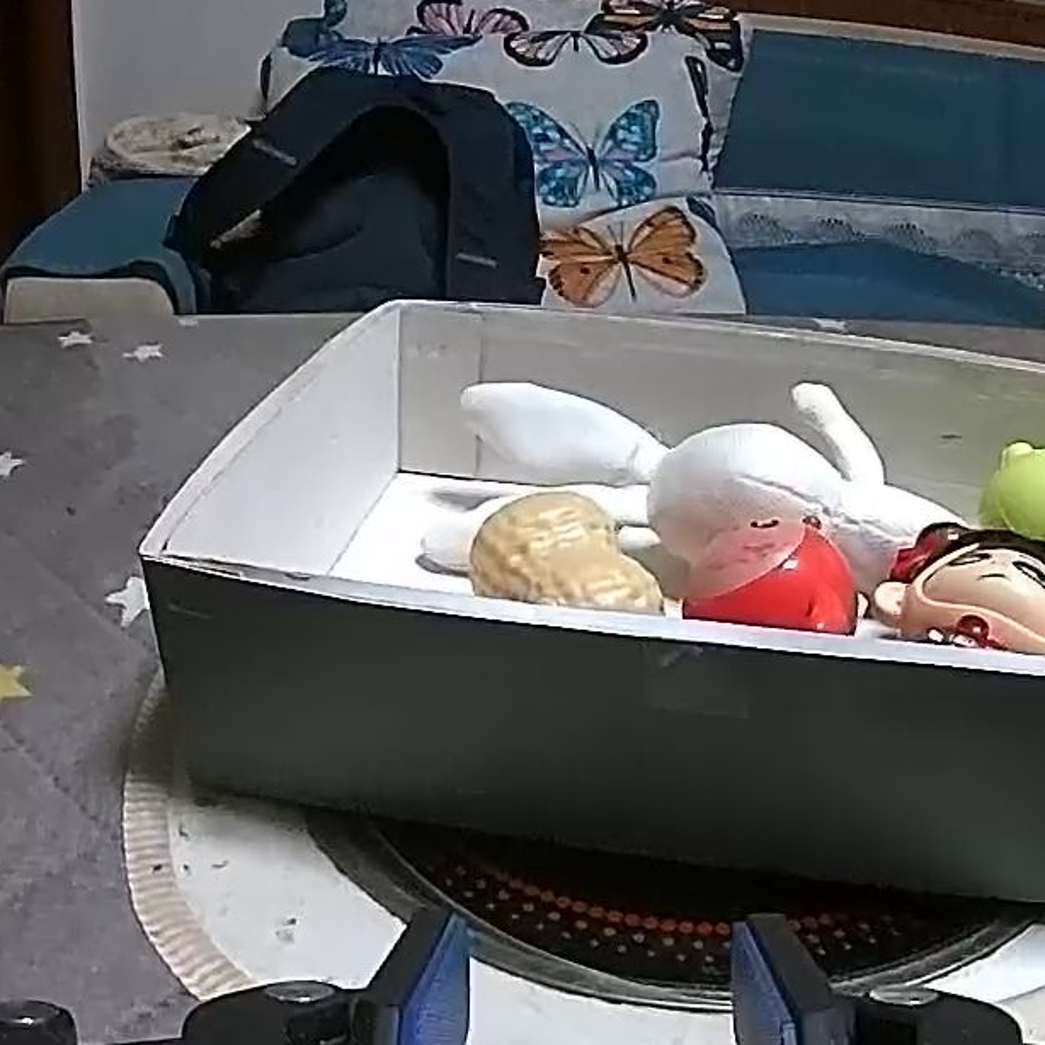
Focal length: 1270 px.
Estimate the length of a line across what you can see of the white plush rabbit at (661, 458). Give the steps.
True size ≈ 15.1 cm
Edges: (475, 432), (918, 495)
Apparent size = sqrt((918 - 475)^2 + (495 - 432)^2) = 447 px
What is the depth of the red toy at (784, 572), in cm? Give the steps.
True size ≈ 4.4 cm
Edges: (693, 565), (854, 579)
Apparent size = sqrt((854 - 693)^2 + (579 - 565)^2) = 162 px
Depth = focal length * true size / apparent size = 1270 * 4.4 / 162 = 34.5 cm
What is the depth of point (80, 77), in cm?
184.4
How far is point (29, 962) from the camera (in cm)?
26.4
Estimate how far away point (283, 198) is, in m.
1.30
